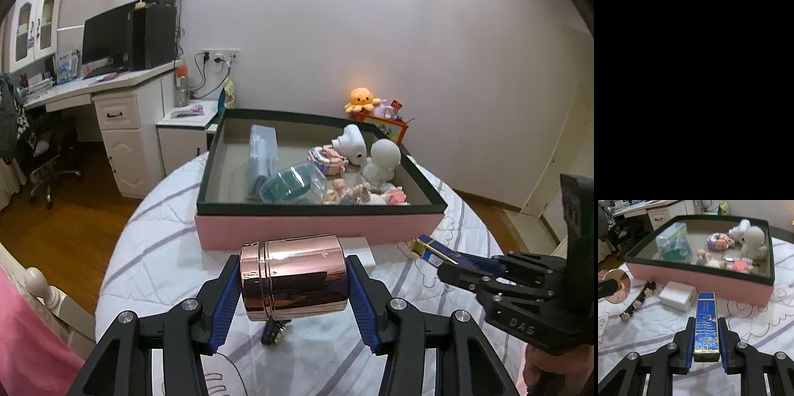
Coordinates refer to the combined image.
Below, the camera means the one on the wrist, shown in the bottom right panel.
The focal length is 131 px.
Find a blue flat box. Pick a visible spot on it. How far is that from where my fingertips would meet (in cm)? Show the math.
Where the fingertips would meet: at (706, 325), depth ≈ 12.9 cm
Blue flat box: at (706, 326), depth ≈ 9.6 cm
Ahead = object depth − fingertip depth = 9.6 − 12.9 = -3.3 cm
Right of the fingertips ≈ 0.0 cm
Down from the fingertips ≈ -0.9 cm
Distance = √(ahead² + right² + down²) = √((-3.3)² + 0.0² + (-0.9)²) = 3.4 cm
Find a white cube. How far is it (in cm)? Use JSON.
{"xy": [677, 298], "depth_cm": 18.9}
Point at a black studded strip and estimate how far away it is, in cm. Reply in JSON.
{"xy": [637, 303], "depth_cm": 20.1}
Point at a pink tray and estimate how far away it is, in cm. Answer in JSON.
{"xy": [700, 281], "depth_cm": 19.1}
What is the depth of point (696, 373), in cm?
13.2
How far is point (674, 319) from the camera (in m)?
0.186
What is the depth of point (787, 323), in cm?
15.8
